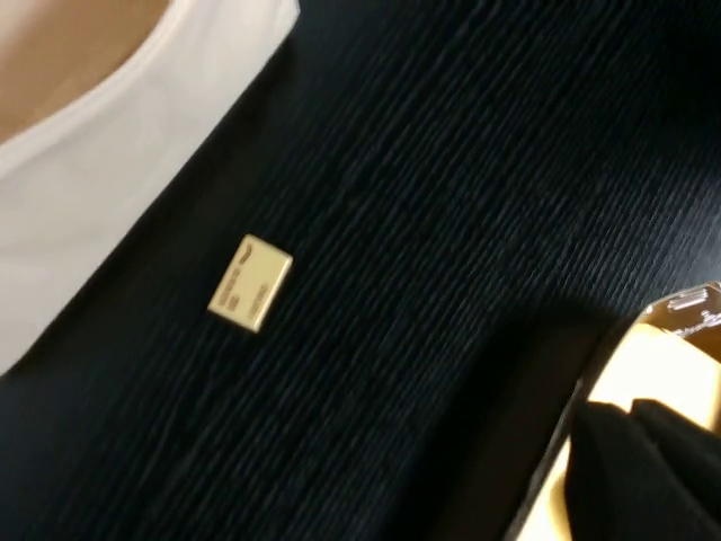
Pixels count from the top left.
Q1. What depth would a depth sensor at the camera report for the spot at column 642, row 516? No need to be exact. Reply in plain English.
A1. Its depth is about 76 mm.

Q2. is the spot at column 578, row 60 further away than 800 mm from cam
A2. no

Q3. Between the spot at column 539, row 240 and the spot at column 25, row 302, which is further from where the shot was taken? Reply in plain English.
A3. The spot at column 539, row 240 is deeper.

Q4. What's the distance to the spot at column 468, row 61 from the camera position? No need to be exact. Reply in plain English.
A4. The camera is 305 mm from the spot at column 468, row 61.

